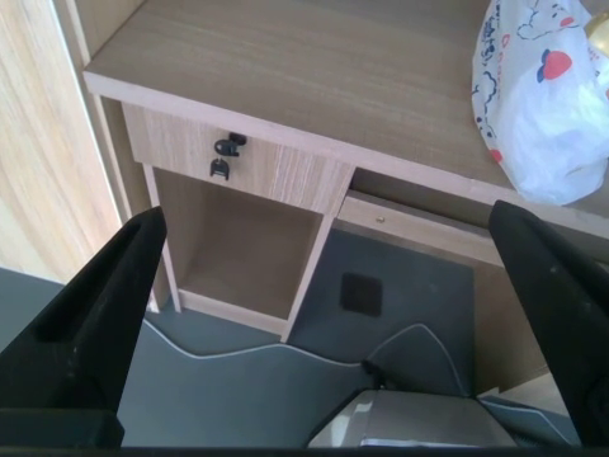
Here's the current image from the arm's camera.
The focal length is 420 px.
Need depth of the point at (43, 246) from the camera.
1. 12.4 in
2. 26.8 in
2. 26.8 in
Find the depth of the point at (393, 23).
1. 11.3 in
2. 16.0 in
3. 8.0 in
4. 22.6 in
4. 22.6 in
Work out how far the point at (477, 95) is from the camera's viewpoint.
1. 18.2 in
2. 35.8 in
1. 18.2 in
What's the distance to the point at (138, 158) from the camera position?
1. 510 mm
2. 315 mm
1. 510 mm
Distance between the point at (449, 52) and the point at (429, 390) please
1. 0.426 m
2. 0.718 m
2. 0.718 m
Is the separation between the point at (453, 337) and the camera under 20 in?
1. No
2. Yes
1. No
